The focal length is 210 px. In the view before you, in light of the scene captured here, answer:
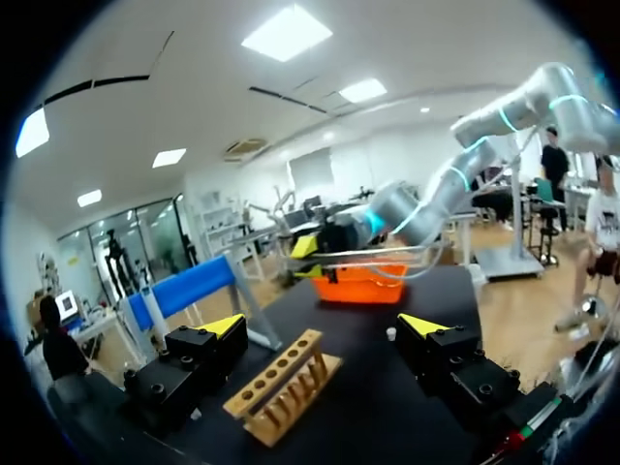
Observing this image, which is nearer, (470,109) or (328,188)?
(470,109)

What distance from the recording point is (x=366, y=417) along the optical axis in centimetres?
24.2

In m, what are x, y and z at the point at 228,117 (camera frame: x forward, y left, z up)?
(2.416, 1.369, 1.849)

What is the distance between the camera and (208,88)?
1535mm

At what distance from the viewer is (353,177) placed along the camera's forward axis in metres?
5.449

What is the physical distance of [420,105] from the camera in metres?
3.028

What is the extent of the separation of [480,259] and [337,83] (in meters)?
2.891

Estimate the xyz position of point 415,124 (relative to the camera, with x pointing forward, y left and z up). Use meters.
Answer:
(4.074, -2.319, 2.903)

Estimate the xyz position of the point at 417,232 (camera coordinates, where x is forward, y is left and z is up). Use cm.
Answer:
(43.2, -21.8, 2.2)

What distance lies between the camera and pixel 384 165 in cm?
486.3

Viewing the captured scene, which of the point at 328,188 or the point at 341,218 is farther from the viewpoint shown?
the point at 328,188

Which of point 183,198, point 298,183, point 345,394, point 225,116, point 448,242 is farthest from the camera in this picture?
point 298,183

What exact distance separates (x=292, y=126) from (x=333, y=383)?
4.182 metres

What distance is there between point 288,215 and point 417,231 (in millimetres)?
2242

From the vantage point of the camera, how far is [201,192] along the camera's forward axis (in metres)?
4.214

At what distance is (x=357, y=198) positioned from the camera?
456.2 centimetres

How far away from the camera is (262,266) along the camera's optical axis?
4134 mm

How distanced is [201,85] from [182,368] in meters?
2.506

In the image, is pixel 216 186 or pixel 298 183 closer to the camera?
pixel 216 186

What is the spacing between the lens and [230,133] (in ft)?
9.794

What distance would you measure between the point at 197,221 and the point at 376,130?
497.8 centimetres

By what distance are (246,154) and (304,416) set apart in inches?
207.11

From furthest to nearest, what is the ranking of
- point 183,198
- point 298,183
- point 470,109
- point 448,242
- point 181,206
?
point 298,183
point 181,206
point 183,198
point 470,109
point 448,242
